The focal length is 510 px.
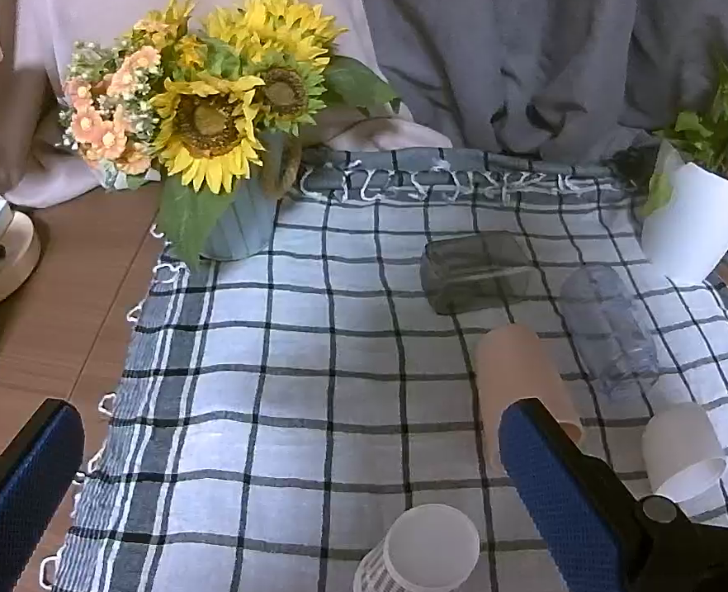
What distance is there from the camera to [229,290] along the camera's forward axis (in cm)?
51.0

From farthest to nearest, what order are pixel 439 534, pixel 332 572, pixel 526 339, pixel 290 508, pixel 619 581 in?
pixel 526 339
pixel 290 508
pixel 332 572
pixel 439 534
pixel 619 581

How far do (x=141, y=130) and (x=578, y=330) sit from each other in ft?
1.43

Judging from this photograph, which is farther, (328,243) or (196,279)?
(328,243)

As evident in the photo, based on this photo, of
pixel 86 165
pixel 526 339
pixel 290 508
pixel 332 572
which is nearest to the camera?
pixel 332 572

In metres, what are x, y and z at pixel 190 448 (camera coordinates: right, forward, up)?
(-0.135, 0.377, -0.125)

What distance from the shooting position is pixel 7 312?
18.49 inches

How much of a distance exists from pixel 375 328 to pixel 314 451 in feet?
0.47

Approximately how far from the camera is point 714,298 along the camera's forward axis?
1.721ft

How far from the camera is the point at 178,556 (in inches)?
12.26

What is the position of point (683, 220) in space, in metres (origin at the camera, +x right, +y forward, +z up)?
(0.374, 0.497, 0.078)

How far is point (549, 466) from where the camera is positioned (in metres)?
0.09

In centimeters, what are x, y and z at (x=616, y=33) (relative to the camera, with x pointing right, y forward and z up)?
(29.6, 46.5, 28.3)

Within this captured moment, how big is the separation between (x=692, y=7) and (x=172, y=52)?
1.927 feet

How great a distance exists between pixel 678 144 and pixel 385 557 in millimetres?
490

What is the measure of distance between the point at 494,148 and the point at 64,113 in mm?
522

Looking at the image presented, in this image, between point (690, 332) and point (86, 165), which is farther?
point (86, 165)

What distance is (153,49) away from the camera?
346mm

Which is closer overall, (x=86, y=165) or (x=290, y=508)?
(x=290, y=508)

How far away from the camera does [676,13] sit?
0.47m

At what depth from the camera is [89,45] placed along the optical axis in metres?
0.32

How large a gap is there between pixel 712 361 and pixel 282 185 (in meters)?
0.51

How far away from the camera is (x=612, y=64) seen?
0.50m
